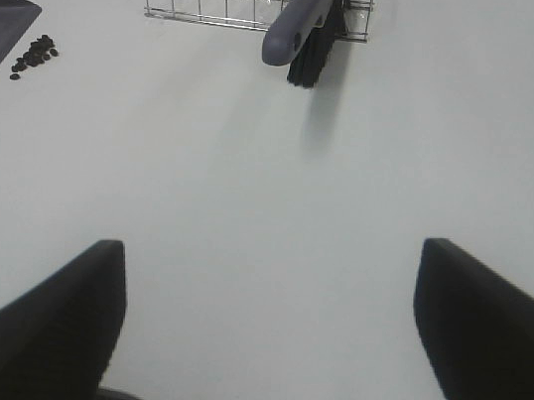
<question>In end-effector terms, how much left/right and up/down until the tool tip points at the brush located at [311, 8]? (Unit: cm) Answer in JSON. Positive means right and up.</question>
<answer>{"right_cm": 4.4, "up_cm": 2.7}</answer>
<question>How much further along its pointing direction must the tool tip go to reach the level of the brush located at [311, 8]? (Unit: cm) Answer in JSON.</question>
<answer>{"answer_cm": 36.6}</answer>
